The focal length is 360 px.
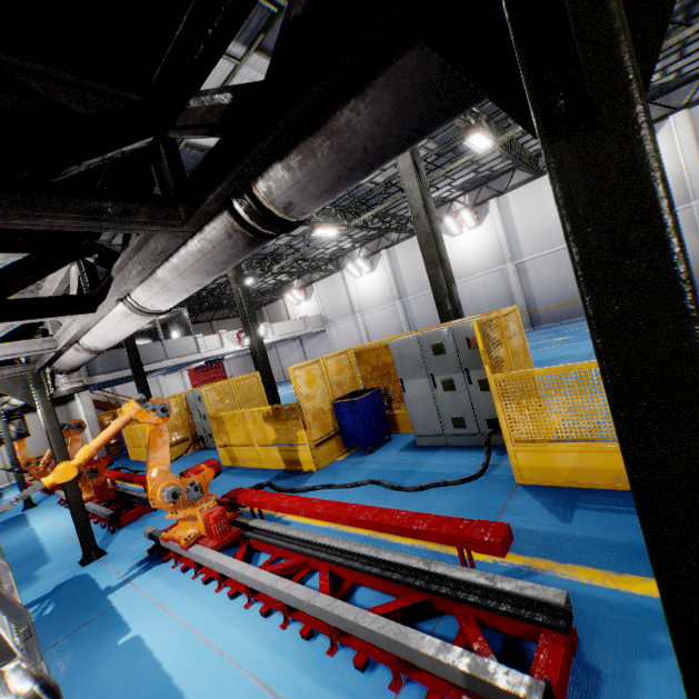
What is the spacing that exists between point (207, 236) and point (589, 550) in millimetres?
4174

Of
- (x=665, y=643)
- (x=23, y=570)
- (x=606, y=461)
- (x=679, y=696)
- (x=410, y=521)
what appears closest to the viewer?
(x=679, y=696)

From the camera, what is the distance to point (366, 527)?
3.74 meters

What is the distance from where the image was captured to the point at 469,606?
2805 mm

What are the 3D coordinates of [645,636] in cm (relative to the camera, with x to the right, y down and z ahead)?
(200, 194, 243)

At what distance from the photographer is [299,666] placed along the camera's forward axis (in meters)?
2.93

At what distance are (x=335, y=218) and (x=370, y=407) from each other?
14114 millimetres

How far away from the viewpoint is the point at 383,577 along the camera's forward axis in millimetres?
3282

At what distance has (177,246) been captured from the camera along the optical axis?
2.37 meters

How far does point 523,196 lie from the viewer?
19945 millimetres

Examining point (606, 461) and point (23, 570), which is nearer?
point (606, 461)

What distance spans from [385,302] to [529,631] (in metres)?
25.3

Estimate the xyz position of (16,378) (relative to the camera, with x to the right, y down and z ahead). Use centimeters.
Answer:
(-557, 47, 589)

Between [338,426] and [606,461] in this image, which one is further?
[338,426]

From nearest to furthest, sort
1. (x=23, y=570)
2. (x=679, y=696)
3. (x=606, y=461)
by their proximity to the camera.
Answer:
(x=679, y=696)
(x=606, y=461)
(x=23, y=570)

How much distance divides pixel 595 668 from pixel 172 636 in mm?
3816

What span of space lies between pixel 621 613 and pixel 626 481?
6.02ft

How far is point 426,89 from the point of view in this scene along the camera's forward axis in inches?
51.0

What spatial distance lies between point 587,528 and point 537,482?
1025mm

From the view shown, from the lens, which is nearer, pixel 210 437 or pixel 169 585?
pixel 169 585

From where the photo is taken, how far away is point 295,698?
2672 millimetres

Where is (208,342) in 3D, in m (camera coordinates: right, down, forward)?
(-9.36, -0.47, 23.50)

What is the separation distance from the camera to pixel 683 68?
14.3 meters
